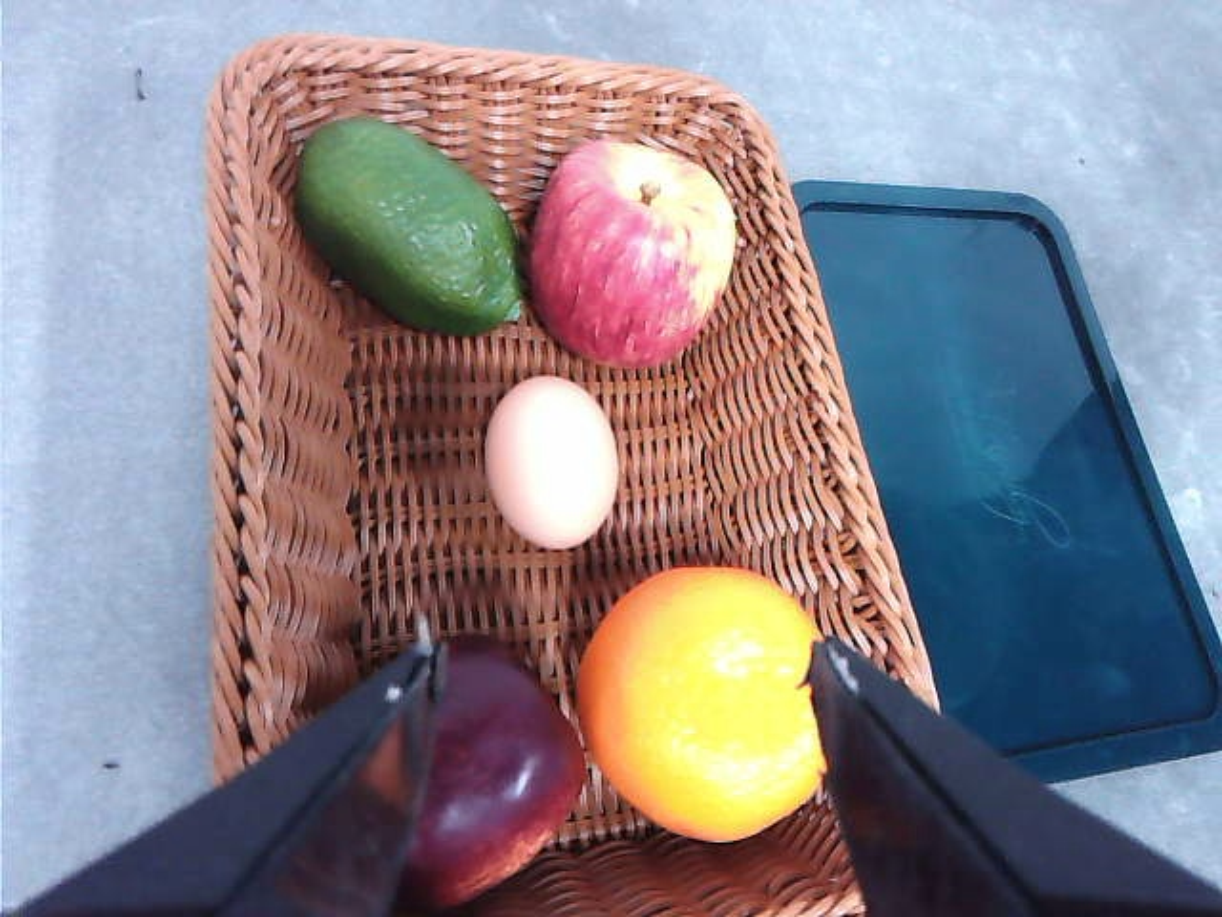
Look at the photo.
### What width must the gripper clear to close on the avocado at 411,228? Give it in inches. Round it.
The avocado at 411,228: about 2 inches.

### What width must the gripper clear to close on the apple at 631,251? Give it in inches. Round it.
The apple at 631,251: about 3 inches.

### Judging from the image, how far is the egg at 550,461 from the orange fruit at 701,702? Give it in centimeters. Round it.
9 centimeters or so.

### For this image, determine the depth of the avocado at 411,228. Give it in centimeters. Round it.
It's 28 centimeters away.

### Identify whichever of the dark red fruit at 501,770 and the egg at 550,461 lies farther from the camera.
The egg.

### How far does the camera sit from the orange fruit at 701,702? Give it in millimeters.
237 millimeters.

